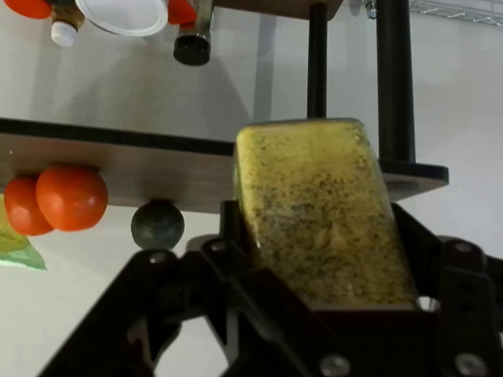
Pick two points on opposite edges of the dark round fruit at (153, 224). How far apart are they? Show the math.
Physical span ≈ 6.6 cm
Edges: (130, 224), (184, 224)
Apparent span = 184 − 130 = 54 px
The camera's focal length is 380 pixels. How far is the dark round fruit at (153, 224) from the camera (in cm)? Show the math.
Distance = focal length × physical span / apparent span = 380 × 6.6 / 54 = 46.4 cm
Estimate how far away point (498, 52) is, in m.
0.845
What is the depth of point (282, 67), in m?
0.761
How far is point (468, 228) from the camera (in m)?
0.789
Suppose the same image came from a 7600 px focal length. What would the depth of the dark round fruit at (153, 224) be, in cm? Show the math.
Distance = focal length × physical span / apparent span = 7600 × 6.6 / 54 = 928.9 cm
